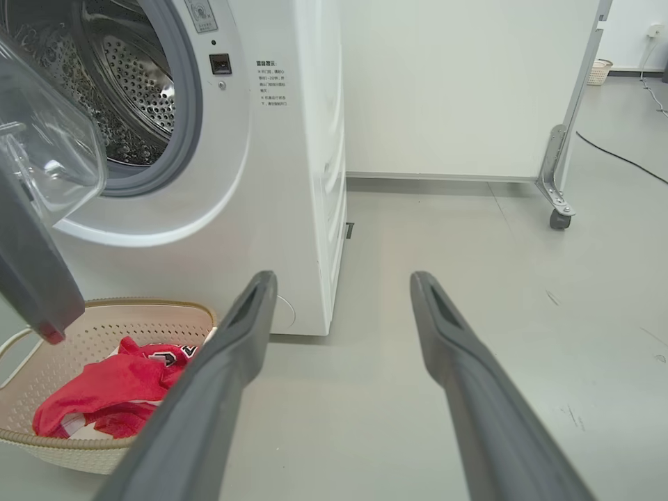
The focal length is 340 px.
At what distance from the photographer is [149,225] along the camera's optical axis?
50.9 cm

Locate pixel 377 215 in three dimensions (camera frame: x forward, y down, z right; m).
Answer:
(1.011, -0.103, 0.128)

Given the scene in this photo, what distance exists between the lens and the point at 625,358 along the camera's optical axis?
584 mm

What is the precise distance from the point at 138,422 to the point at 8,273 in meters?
0.315

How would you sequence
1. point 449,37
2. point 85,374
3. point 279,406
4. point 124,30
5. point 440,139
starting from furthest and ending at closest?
point 440,139
point 449,37
point 124,30
point 279,406
point 85,374

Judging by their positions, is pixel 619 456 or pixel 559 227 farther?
pixel 559 227

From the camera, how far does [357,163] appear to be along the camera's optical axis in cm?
105.2

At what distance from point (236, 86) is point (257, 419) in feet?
1.509

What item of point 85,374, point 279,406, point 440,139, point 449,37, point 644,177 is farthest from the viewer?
point 644,177

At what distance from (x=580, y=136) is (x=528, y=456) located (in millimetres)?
1852

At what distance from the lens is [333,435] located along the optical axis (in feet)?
1.626

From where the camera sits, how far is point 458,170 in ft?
3.342

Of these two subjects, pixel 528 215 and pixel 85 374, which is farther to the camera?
pixel 528 215

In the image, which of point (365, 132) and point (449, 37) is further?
point (365, 132)

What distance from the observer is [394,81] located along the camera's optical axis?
0.886 metres

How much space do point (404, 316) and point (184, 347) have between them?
401 millimetres

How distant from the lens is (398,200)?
108.0cm

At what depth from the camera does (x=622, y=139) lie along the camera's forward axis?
4.755 feet

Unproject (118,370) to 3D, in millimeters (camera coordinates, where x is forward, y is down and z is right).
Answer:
(424, 151, -271)

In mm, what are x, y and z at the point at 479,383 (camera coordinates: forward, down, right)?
(68, 26, 29)

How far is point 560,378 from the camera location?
56.2cm

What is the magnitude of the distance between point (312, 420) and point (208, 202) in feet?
1.159

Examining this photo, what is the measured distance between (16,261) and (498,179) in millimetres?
1089
